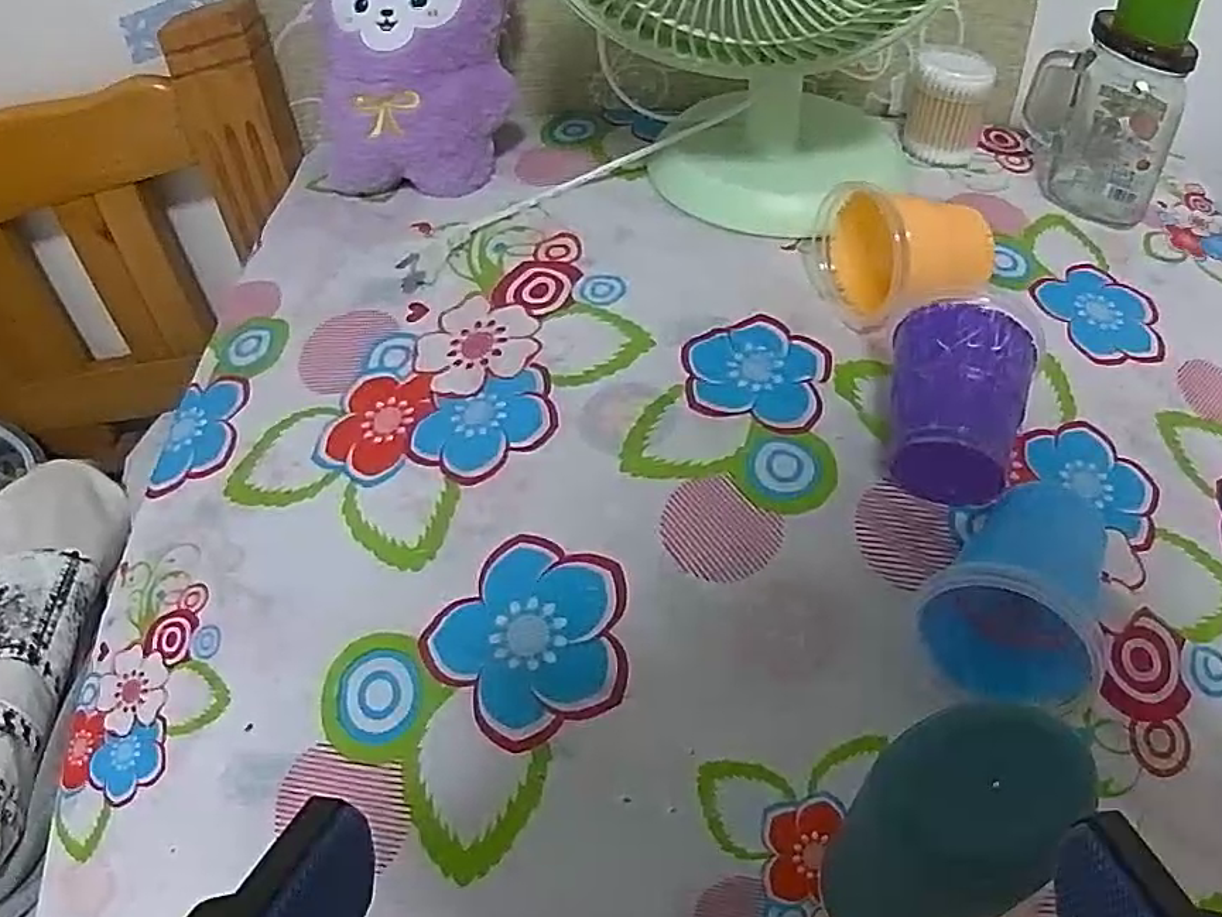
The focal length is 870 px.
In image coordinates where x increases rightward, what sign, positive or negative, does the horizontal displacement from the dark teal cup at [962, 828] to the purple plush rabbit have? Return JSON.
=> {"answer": "negative"}
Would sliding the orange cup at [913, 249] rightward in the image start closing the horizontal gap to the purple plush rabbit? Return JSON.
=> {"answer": "no"}
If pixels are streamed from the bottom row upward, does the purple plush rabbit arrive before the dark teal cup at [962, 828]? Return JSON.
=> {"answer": "no"}
